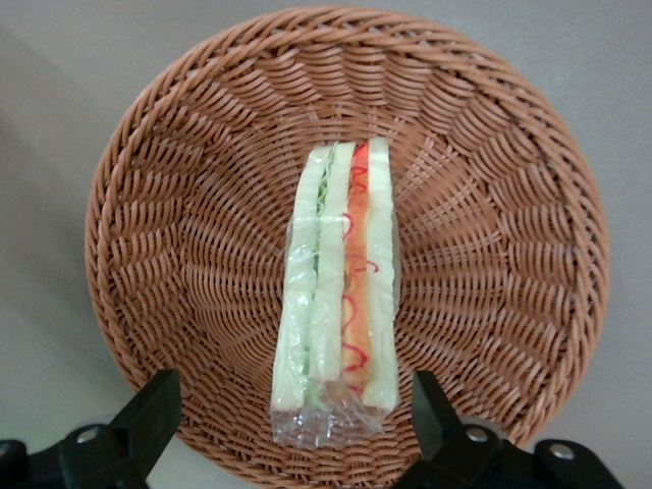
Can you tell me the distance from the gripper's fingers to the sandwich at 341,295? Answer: roughly 38 mm
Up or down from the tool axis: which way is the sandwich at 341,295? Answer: up
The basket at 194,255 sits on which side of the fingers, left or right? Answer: left
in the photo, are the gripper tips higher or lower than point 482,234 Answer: lower
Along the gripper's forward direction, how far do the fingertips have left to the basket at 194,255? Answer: roughly 116 mm
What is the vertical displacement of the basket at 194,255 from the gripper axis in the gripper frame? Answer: up by 30 mm
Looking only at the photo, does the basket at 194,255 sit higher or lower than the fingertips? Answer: higher
